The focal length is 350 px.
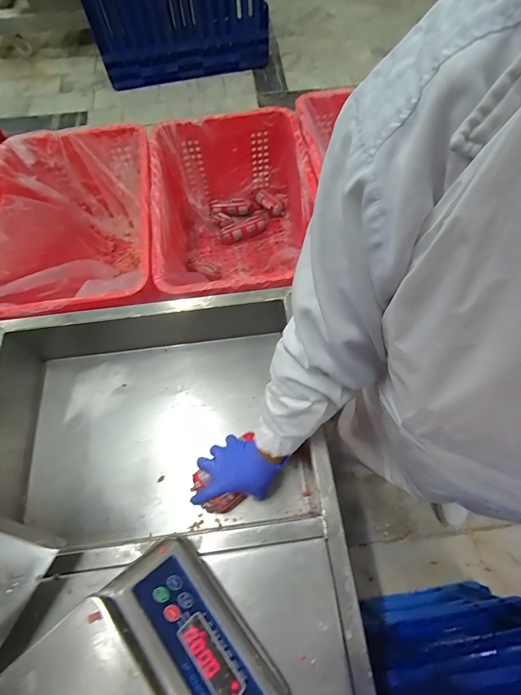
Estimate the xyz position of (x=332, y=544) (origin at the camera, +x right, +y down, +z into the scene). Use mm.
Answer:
(96, 266, 474)

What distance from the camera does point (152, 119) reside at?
223.2 cm

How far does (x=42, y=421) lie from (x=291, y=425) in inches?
20.17

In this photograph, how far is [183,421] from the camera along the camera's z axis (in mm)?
674

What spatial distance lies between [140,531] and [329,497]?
1.086 feet

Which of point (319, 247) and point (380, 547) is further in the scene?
point (380, 547)

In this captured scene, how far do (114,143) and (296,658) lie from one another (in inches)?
40.99

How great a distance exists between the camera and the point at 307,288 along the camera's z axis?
0.326 m

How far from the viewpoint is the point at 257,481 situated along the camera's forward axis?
0.549 metres

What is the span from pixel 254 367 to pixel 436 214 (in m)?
0.541

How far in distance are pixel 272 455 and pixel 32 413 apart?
47.5cm

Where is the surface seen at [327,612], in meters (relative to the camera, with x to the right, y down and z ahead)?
(0.085, 0.336, 0.448)

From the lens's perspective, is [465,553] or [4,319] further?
[465,553]

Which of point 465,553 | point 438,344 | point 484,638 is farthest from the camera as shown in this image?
point 465,553

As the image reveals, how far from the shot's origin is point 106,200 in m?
0.976

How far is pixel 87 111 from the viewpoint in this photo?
2.027m

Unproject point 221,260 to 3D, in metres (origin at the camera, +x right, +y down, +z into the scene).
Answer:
(-0.106, -0.235, 0.953)

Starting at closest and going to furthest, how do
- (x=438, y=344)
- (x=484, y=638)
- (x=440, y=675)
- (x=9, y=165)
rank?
(x=438, y=344) < (x=440, y=675) < (x=484, y=638) < (x=9, y=165)

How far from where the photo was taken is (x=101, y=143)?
848 mm

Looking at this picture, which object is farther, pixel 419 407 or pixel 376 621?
pixel 376 621

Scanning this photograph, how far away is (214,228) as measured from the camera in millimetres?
984

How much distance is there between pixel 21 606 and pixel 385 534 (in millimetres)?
996

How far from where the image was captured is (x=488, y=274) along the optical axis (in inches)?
7.37
